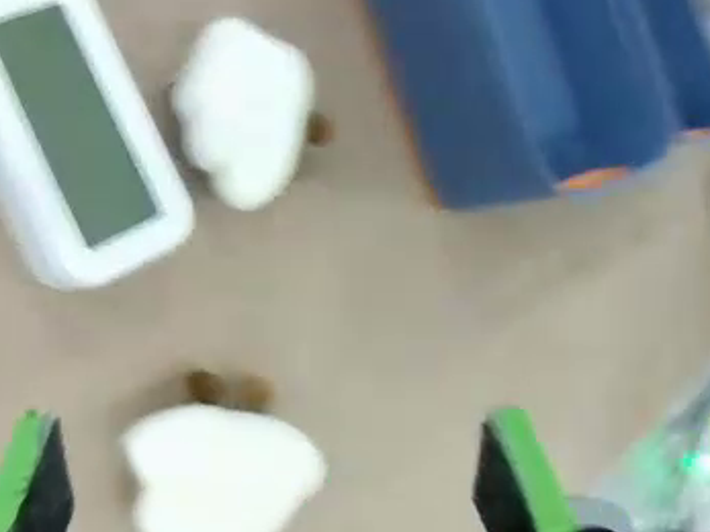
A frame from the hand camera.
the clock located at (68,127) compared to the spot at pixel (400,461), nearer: The clock located at (68,127).
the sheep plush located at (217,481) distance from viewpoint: 32.9 cm.
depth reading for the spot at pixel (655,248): 67.8 cm.
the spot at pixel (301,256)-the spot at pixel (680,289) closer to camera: The spot at pixel (301,256).
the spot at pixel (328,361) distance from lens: 42.5 cm.
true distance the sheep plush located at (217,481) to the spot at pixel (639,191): 50.6 cm.
